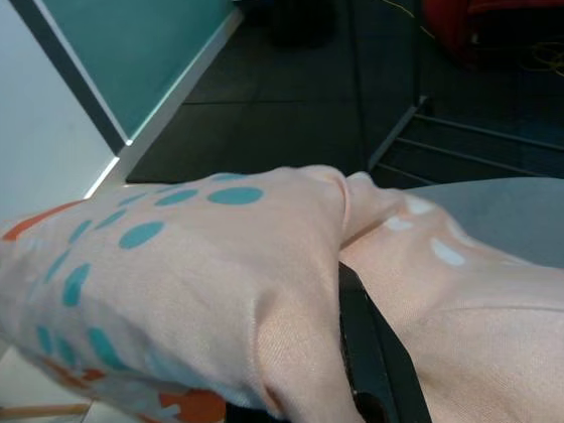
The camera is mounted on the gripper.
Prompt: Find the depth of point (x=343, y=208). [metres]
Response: 0.112 metres.

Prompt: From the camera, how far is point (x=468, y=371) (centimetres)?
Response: 9.0 centimetres.

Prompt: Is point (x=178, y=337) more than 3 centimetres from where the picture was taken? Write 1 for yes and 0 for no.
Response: 1

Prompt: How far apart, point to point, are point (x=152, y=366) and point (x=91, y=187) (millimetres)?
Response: 1356 millimetres.

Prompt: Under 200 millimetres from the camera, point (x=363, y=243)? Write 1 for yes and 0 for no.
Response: 1

